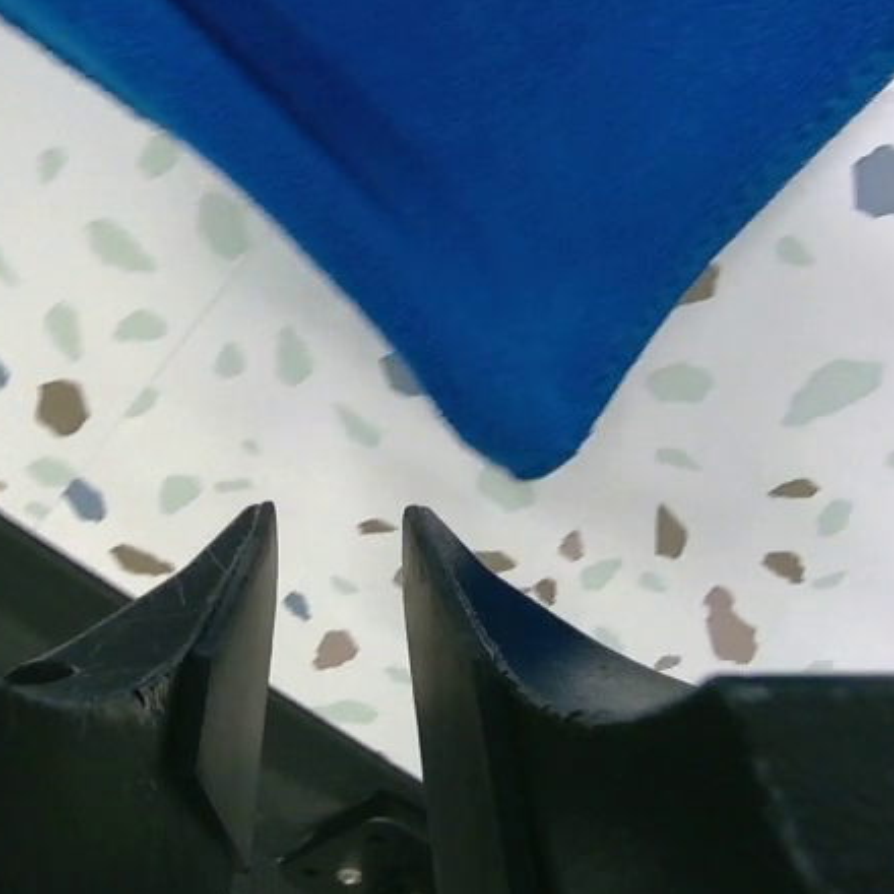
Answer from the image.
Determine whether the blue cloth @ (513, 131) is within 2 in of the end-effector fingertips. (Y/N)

N

